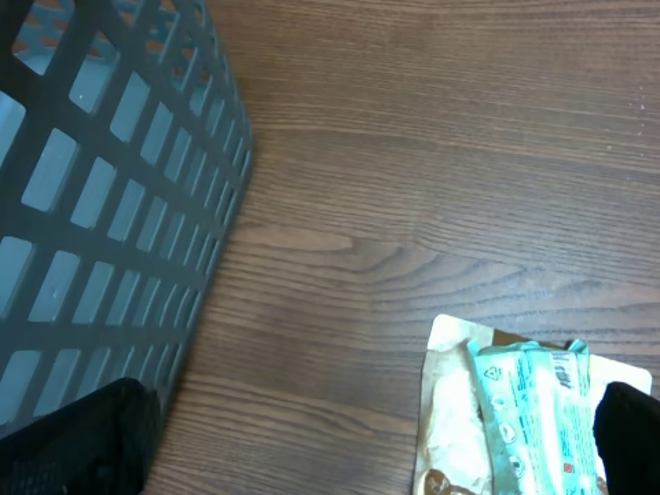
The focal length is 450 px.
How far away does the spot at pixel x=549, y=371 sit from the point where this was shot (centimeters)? 28 centimeters.
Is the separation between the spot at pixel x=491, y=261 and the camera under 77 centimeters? Yes.
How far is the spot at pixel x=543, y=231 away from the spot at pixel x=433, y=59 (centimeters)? 17 centimeters.
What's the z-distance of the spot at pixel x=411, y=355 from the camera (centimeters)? 32 centimeters.
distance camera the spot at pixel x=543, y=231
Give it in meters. 0.33 meters.
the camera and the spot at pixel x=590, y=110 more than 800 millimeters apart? No.
